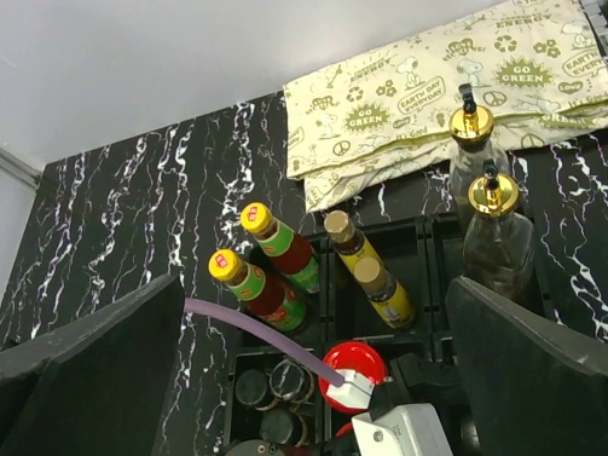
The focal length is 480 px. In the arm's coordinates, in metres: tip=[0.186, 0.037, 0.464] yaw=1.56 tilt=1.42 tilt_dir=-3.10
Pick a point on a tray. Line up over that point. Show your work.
Tray: at (430, 249)
Going straight down, the gripper lands at: (416, 392)
Error right in the picture ≈ -0.003 m
Error up in the picture ≈ 0.200 m
Picture right, in the arm's axes = (cos(yaw), sin(yaw)) = (cos(1.56), sin(1.56)) = (0.011, 1.000)
Picture up, in the arm's axes = (-sin(yaw), cos(yaw)) = (-1.000, 0.011)
Move = error right * picture right + error up * picture up = -0.003 * (0.011, 1.000) + 0.200 * (-1.000, 0.011) = (-0.200, -0.001) m
Goal = tip + move = (0.186, 0.037) + (-0.200, -0.001) = (-0.014, 0.036) m
Distance to move = sqrt((-0.200)^2 + (-0.001)^2) = 0.200 m
Lined up before moving (within 0.02 m)? 0.200 >= 0.02, so no
